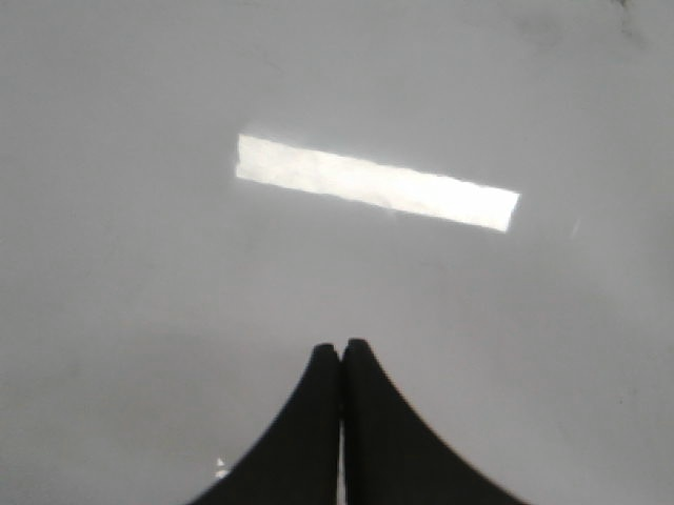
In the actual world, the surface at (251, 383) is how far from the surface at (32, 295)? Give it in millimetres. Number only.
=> 94
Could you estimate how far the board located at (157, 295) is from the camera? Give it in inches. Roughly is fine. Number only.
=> 8
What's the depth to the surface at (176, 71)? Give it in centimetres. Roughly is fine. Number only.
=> 25
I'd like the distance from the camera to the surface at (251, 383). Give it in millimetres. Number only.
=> 209
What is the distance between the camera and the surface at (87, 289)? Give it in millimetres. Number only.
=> 211
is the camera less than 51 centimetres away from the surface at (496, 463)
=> yes
